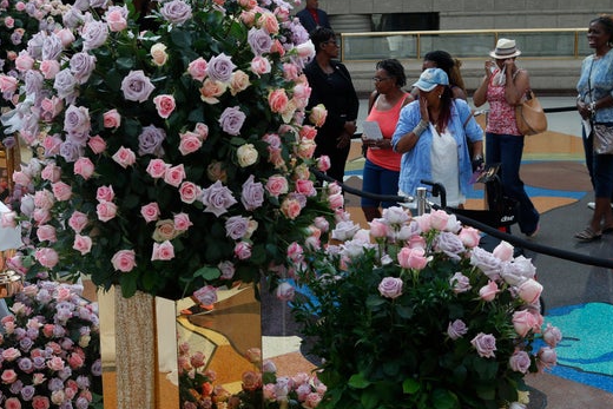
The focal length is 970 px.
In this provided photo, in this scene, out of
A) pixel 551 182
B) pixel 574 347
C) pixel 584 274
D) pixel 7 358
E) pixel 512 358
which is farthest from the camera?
pixel 551 182

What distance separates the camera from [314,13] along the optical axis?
1724 cm

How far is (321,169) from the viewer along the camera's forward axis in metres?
3.40

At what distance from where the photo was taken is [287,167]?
3184mm

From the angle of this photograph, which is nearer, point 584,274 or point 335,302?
point 335,302

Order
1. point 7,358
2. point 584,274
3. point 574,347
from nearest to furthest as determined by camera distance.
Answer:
point 7,358 < point 574,347 < point 584,274

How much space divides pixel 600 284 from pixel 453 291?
151 inches

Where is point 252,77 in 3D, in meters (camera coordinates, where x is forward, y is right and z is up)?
(3.03, -0.17, 0.40)

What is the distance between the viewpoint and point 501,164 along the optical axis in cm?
698

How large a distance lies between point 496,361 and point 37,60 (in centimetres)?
174

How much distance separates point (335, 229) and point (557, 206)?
18.7 ft

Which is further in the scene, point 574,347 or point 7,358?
point 574,347

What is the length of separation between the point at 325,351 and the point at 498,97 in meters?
4.51

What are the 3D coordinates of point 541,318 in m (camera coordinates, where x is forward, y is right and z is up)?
(2.99, 0.71, -0.34)

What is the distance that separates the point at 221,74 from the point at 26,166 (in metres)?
0.83

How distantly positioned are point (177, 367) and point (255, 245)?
0.47 meters

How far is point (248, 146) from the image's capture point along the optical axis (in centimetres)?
287

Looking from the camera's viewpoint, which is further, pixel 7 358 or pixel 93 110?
pixel 7 358

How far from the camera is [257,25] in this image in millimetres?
3060

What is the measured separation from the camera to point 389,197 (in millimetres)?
5149

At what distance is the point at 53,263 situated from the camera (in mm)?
3125

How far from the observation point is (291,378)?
3.82 metres

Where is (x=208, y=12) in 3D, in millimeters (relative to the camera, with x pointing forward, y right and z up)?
(3044, -310, 605)
